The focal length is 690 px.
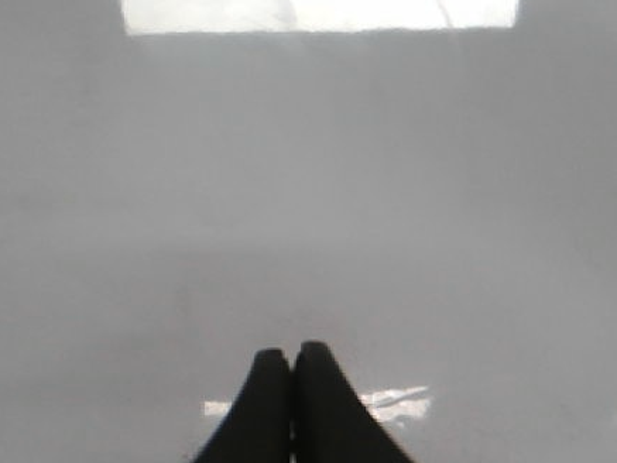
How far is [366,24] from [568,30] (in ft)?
0.195

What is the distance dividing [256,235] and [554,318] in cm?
8.4

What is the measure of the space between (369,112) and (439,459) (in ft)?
0.314

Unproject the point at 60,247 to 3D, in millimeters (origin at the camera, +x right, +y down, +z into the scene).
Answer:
(-66, 4, 184)

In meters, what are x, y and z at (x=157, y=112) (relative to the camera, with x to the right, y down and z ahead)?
(-0.043, -0.034, 0.193)

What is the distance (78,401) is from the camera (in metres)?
0.182

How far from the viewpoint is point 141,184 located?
0.189m

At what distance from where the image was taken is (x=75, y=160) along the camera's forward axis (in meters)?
0.188

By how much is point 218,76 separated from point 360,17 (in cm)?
4.5

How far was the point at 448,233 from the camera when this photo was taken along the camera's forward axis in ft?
0.632

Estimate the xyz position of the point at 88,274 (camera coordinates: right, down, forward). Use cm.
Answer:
(-5.9, 1.1, 18.4)

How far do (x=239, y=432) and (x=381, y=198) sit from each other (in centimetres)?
11.4

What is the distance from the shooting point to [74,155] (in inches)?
7.41

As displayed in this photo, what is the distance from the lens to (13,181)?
0.185 m

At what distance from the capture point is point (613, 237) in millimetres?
195

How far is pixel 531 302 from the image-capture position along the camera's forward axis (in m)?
0.191

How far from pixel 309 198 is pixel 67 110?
0.072 m

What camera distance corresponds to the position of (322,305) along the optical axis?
0.613ft
